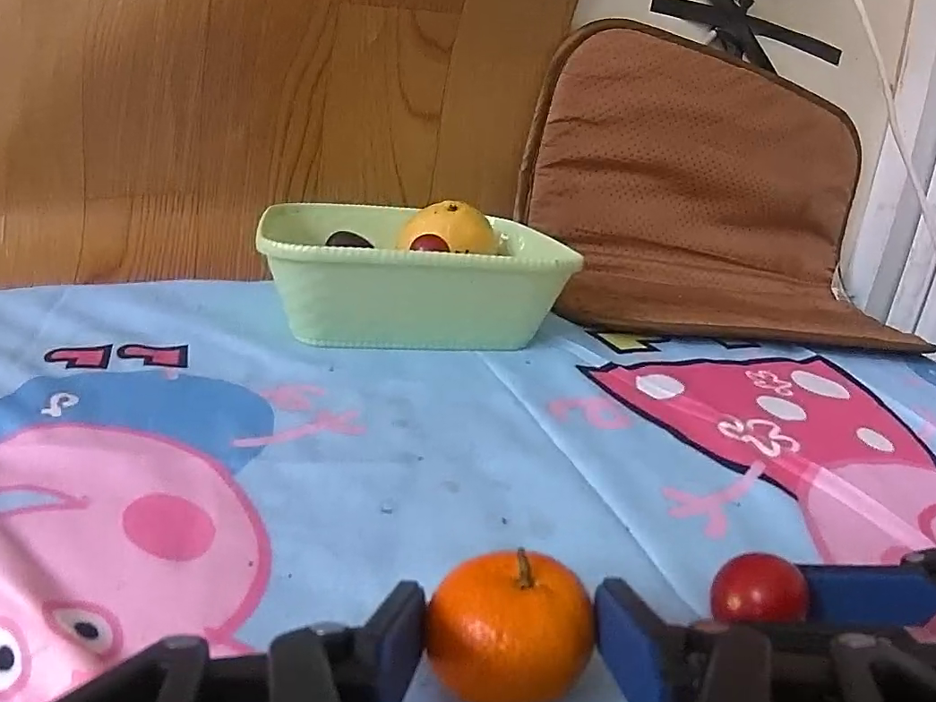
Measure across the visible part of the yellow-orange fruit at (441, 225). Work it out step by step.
True span ≈ 5.7 cm
Edges: (404, 224), (492, 228)
Span in pixels = √((492 - 404)² + (228 - 224)²) = 88 px
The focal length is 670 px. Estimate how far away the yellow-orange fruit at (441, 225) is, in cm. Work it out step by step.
Distance = focal length · true span / span in pixels = 670 · 5.7 / 88 = 43.4 cm
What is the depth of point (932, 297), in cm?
60.3
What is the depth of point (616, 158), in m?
0.499
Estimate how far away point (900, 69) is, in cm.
56.4
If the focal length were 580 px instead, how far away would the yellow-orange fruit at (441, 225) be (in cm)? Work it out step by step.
Distance = focal length · true span / span in pixels = 580 · 5.7 / 88 = 37.6 cm
